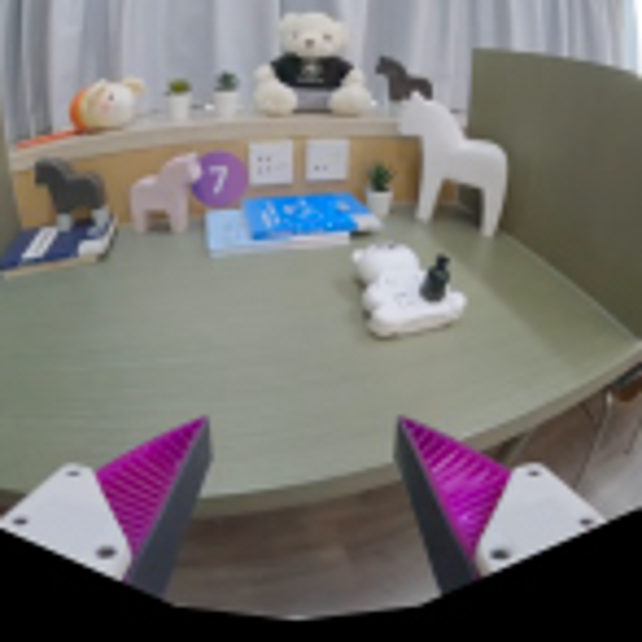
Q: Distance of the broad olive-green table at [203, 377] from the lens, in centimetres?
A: About 39.8 centimetres
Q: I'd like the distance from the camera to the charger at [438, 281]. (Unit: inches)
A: About 17.6 inches
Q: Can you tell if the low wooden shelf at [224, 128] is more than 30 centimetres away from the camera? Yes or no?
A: Yes
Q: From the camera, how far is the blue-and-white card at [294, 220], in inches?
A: About 26.5 inches
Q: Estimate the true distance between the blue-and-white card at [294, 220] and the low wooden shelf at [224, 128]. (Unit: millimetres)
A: About 230 millimetres
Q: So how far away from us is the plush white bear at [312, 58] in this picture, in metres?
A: About 0.665 metres
